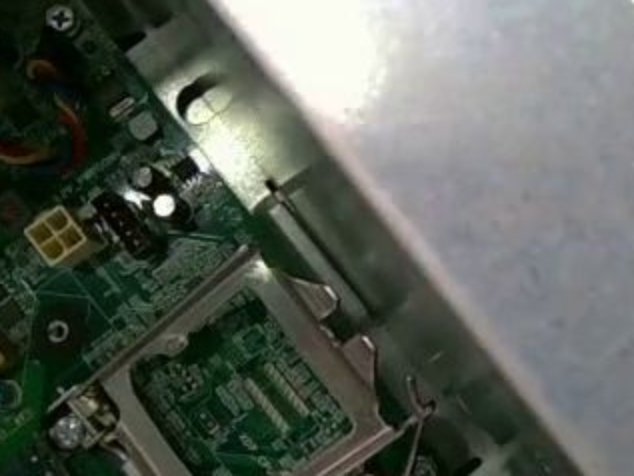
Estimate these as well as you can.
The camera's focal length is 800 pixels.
### So how far away from us is pixel (29, 175) in this picture? [centimetres] Round it. Just the number.
19

### distance pixel (125, 125) and the grey power supply at (585, 73)
[centimetres] Round it. Just the number.
16

### How far away does the grey power supply at (585, 73) sit from the point where this was shot? [centimetres] Round it. Just the number.
4

